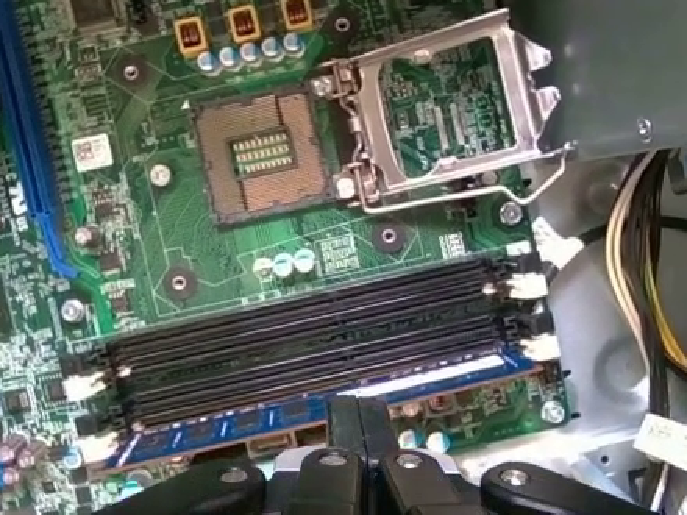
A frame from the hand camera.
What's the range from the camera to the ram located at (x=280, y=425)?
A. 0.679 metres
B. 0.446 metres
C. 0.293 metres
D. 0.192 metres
D
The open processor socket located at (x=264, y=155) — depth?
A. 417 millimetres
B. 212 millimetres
B
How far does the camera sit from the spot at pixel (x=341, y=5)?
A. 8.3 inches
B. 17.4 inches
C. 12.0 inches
A
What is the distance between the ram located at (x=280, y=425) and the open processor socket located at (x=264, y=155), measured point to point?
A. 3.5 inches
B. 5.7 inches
A
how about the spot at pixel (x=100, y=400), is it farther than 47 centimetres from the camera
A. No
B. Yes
A
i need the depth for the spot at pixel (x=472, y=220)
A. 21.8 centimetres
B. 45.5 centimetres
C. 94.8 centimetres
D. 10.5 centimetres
A
